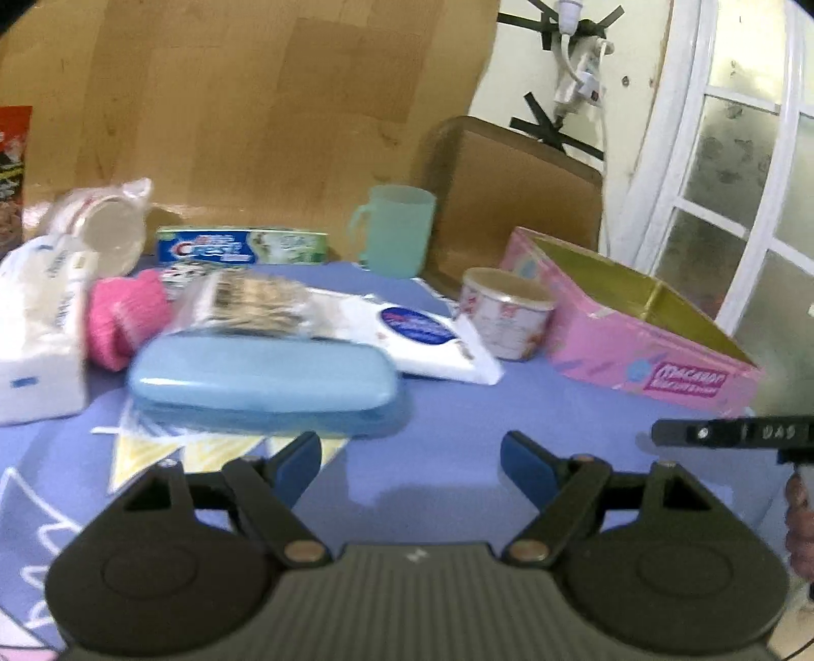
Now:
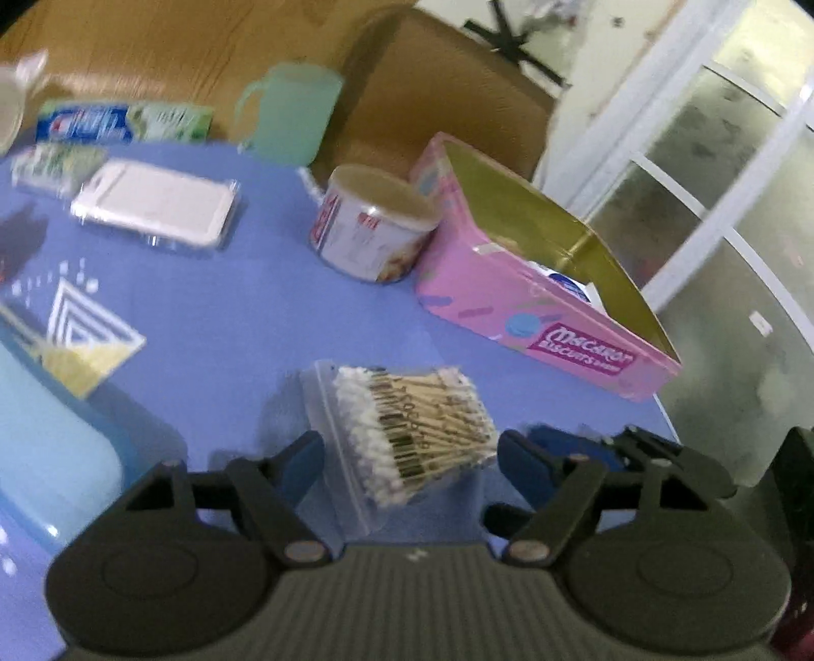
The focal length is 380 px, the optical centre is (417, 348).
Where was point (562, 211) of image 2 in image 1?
[631, 271]
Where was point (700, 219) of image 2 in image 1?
[744, 240]
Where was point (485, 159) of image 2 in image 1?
[558, 242]
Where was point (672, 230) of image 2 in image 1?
[725, 259]
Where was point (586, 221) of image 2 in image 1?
[652, 274]
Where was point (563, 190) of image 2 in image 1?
[626, 251]
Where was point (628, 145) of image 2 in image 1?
[667, 193]
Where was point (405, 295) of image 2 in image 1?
[544, 366]
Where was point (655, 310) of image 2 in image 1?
[731, 334]
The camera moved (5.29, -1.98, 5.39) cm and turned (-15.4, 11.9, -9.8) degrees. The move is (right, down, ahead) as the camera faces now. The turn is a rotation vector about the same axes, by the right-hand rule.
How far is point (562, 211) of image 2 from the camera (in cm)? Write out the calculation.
Match in image 1: (631, 271)
Lens distortion: too large to triangulate
Estimated depth ≈ 52.2 cm
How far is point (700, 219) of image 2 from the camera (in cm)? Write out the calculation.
Match in image 1: (744, 240)
Lens distortion: too large to triangulate
Estimated depth ≈ 45.9 cm
